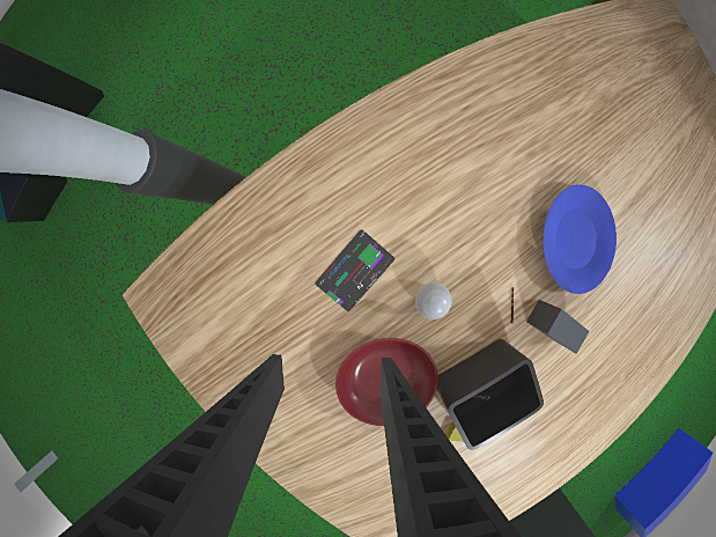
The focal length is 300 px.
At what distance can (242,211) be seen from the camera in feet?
1.127

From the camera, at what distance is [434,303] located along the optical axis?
31.8 cm

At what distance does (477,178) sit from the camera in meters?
0.342

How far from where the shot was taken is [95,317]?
1.026 metres

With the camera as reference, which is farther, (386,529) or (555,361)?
(386,529)

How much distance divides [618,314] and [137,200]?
4.920ft

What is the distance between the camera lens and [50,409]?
1109mm

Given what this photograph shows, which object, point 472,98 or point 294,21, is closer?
point 472,98

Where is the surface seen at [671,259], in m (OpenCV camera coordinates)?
(0.619, -0.017, 0.362)

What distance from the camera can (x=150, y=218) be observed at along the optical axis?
38.41 inches

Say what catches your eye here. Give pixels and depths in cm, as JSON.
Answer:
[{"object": "block", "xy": [558, 325], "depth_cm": 31.3}, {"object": "ball", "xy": [433, 300], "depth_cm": 31.9}, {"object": "bin", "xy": [503, 395], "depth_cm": 37.2}, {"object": "plate", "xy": [580, 238], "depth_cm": 35.0}, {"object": "card", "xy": [354, 270], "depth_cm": 35.4}, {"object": "bowl", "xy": [366, 376], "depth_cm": 36.9}]

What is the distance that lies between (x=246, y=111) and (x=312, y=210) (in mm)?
845

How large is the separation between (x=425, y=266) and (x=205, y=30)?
1340mm

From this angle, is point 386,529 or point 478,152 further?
point 386,529

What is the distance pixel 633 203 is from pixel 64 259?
2028mm

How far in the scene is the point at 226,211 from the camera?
343 millimetres

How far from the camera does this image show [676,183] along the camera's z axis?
342 millimetres

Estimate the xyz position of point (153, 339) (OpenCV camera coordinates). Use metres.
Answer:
(-0.302, 0.105, 0.364)
